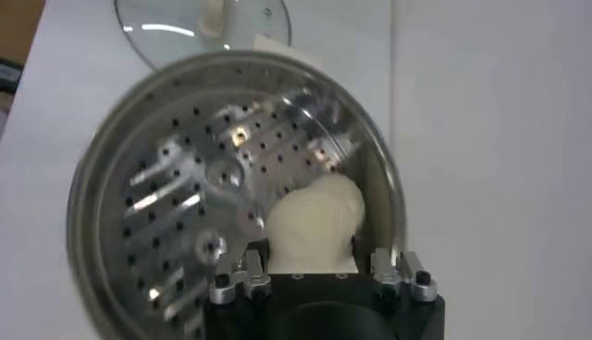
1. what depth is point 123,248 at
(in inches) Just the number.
10.6
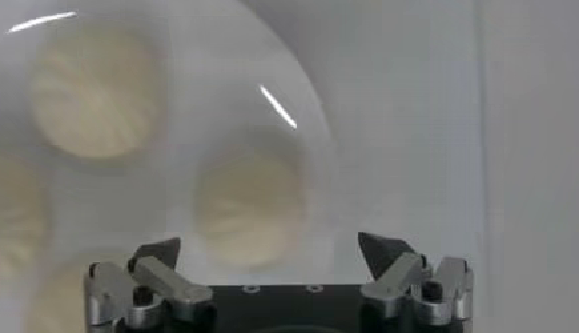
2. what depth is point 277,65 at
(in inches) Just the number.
12.3
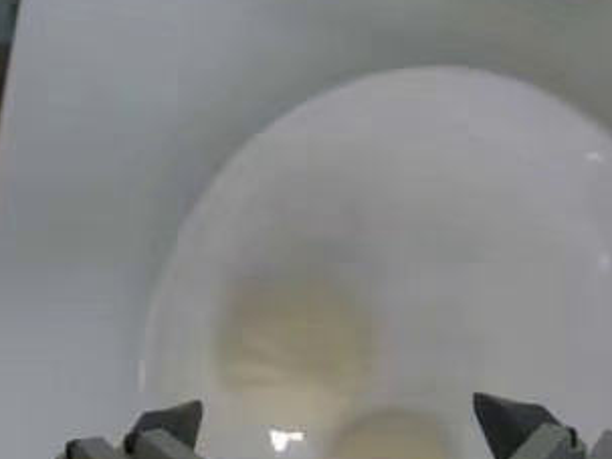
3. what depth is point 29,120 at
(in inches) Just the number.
12.8
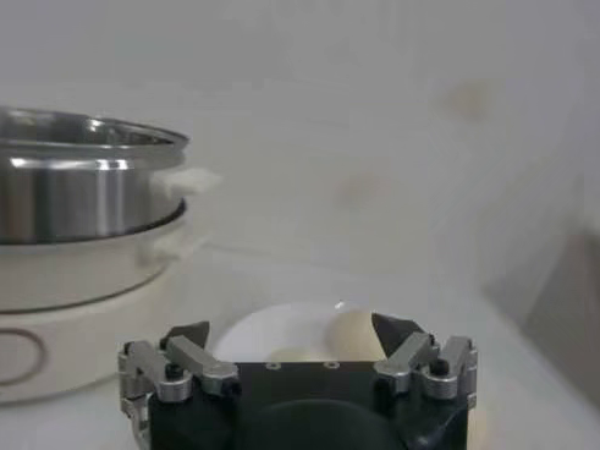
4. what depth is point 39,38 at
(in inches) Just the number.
26.3
